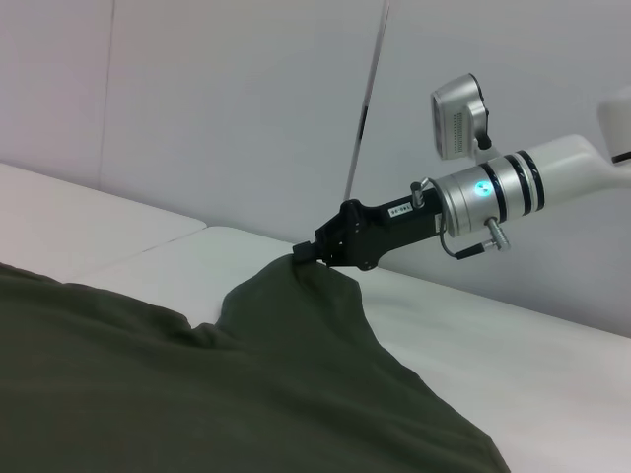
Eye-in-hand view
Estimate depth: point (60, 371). 42.1cm
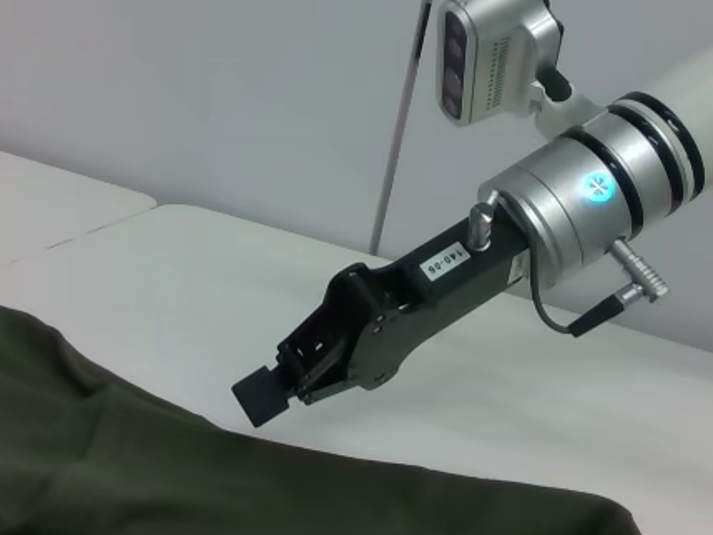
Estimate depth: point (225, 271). 71.6cm
